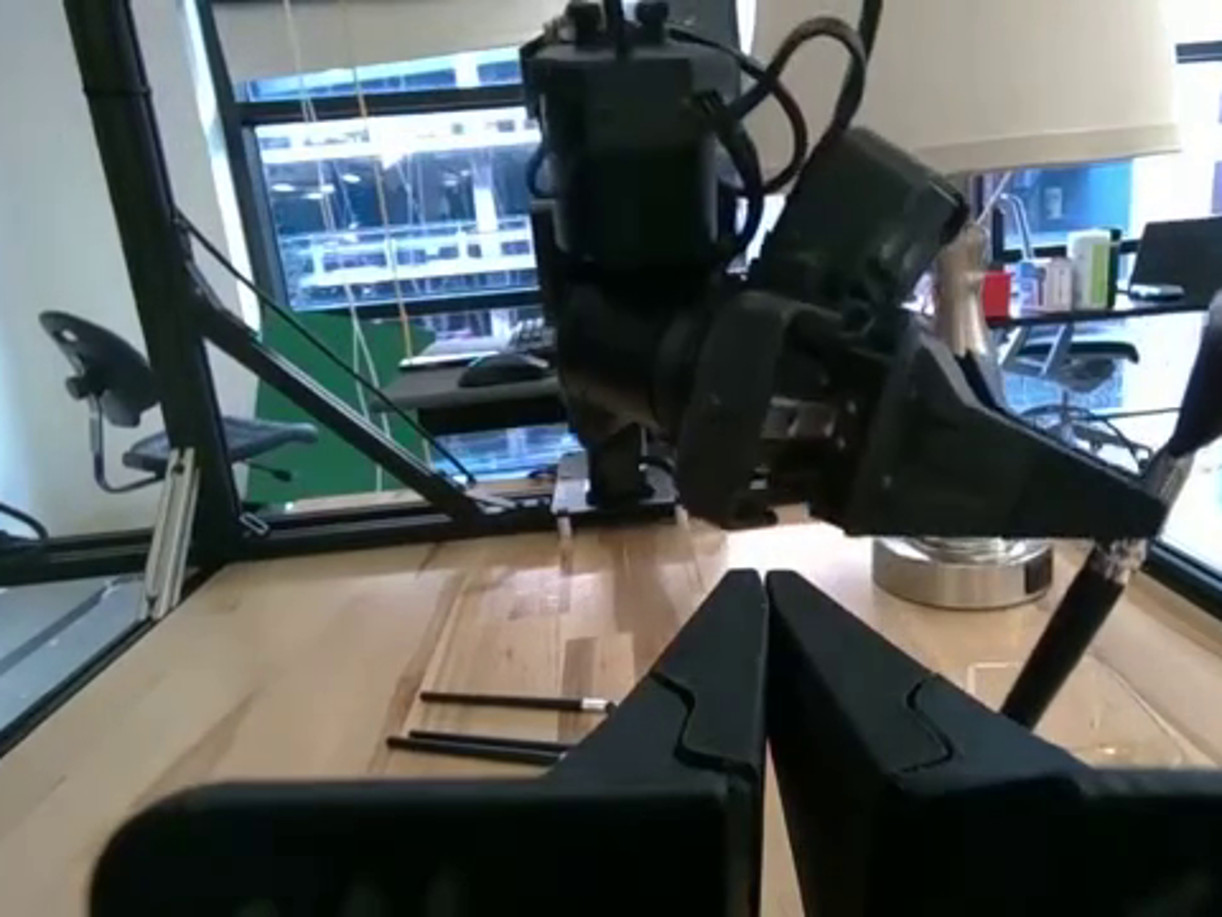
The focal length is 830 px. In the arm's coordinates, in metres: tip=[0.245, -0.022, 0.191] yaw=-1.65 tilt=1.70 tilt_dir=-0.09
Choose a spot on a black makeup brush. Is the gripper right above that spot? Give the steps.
Black makeup brush: pixel (1116, 584)
Where the gripper would land: below the image
Error right in the image ≈ 0.097 m
Error up in the image ≈ 0.104 m
Image right, in the arm's axes = (cos(yaw), sin(yaw)) = (cos(-1.65), sin(-1.65)) = (-0.079, -0.997)
Image up, in the arm's axes = (-sin(yaw), cos(yaw)) = (0.997, -0.079)
Move = error right × image right + error up × image up = 0.097 × (-0.079, -0.997) + 0.104 × (0.997, -0.079) = (0.096, -0.105) m
Target = tip + move = (0.245, -0.022) + (0.096, -0.105) = (0.341, -0.127) m
Length of the move = √(0.096² + (-0.105)²) = 0.142 m
Lined up (within 0.02 m)? 0.142 ≥ 0.02, so no
